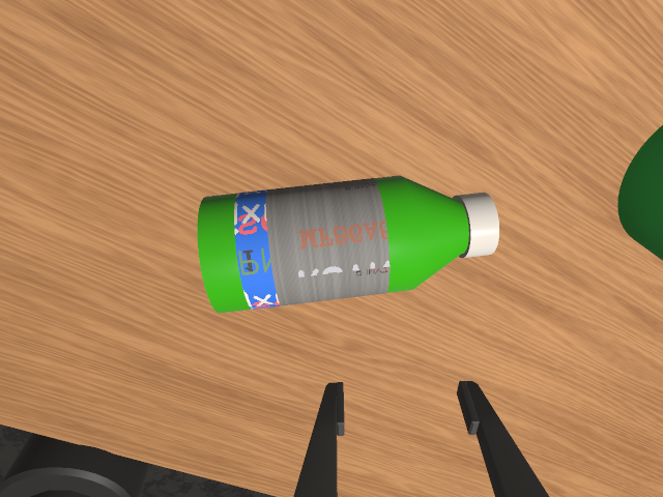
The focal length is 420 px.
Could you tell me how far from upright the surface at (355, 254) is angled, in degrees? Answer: 76
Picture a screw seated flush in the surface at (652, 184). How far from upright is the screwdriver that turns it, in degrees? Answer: 87
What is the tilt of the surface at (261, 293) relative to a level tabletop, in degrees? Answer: 15
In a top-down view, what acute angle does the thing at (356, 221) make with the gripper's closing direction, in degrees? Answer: 4
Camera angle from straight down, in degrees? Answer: 29
